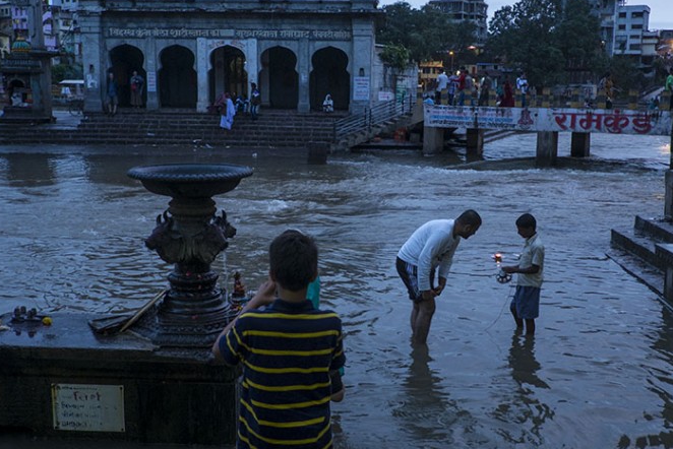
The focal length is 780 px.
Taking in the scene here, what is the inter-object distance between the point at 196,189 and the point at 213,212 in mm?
281

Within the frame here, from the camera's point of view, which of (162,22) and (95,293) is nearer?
(95,293)

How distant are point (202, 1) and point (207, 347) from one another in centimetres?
2989

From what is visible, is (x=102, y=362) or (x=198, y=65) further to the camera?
(x=198, y=65)

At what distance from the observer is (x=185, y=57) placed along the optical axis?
120 ft

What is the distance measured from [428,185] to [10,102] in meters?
22.9

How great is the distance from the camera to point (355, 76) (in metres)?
32.7

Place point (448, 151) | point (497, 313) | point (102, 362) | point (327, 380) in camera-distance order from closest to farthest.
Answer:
point (327, 380), point (102, 362), point (497, 313), point (448, 151)

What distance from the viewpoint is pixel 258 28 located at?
108 ft

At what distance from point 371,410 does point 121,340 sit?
188 cm

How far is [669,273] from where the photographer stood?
8703 millimetres

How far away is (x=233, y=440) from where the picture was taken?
507 cm

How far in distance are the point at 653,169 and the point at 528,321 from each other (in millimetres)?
20628

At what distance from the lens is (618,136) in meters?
46.0

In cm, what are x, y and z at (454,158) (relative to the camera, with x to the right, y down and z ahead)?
(437, -242, 2847)

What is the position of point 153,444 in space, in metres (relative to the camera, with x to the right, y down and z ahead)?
(-1.19, 1.43, 5.08)

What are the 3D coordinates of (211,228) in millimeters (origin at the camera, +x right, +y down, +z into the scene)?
(-801, 23, 5042)

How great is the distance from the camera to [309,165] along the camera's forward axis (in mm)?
24776

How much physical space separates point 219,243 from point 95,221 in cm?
965

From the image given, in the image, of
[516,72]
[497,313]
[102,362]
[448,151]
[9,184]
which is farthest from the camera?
[516,72]

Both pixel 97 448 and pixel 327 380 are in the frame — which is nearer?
pixel 327 380

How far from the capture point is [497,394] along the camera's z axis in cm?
605

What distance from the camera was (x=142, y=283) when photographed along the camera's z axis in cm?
950
